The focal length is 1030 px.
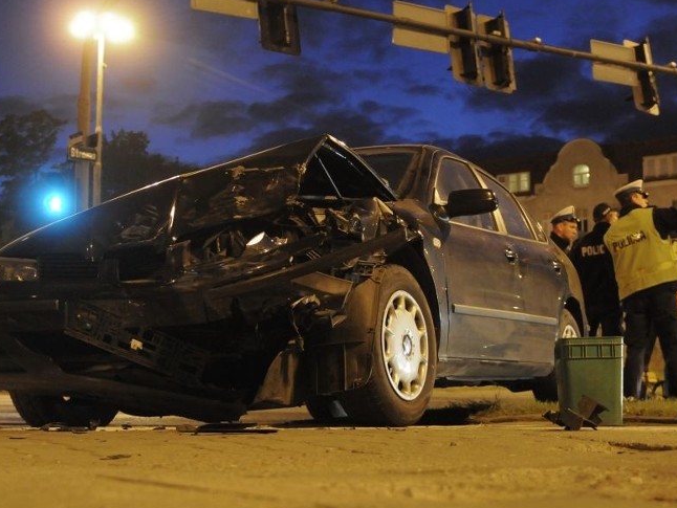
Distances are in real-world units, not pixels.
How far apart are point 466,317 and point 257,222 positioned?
188cm

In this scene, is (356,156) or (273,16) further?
(273,16)

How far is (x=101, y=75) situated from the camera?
17.4 m

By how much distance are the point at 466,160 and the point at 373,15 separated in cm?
715

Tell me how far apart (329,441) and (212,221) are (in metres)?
1.34

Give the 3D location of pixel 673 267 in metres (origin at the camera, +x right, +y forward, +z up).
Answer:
(2.83, 8.72, -0.12)

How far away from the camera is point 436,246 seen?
6.24 meters

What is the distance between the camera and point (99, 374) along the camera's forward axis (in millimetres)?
5461

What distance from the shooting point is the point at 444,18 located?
15.2m

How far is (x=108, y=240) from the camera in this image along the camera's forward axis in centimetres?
540

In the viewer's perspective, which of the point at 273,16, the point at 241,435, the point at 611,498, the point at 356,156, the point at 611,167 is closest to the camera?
the point at 611,498

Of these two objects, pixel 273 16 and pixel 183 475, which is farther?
pixel 273 16

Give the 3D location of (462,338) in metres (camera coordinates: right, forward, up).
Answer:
(0.79, 6.55, -0.54)

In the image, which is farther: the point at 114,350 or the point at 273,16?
the point at 273,16

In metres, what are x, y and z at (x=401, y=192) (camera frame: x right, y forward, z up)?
(0.40, 6.57, 0.39)

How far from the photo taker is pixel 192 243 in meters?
5.23

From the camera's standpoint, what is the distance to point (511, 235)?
7615mm

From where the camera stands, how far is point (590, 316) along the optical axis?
406 inches

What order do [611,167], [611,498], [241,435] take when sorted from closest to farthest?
[611,498]
[241,435]
[611,167]

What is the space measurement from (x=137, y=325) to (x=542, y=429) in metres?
2.32

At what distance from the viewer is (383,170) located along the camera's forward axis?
703 cm

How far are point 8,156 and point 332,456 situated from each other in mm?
56142

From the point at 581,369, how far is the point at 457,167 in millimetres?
1715
